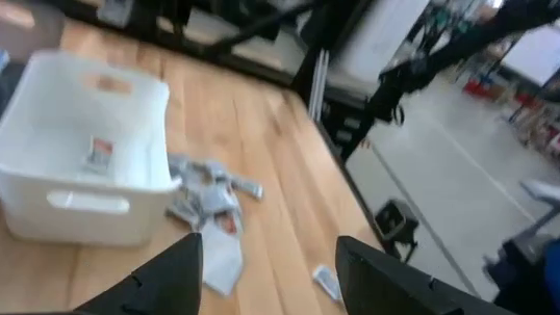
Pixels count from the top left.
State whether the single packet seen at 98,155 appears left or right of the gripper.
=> left
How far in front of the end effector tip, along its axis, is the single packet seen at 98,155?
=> 8.5 in
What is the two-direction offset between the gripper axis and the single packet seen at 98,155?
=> 5.9 in left; 0.9 in down
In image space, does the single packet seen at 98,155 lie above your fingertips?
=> yes
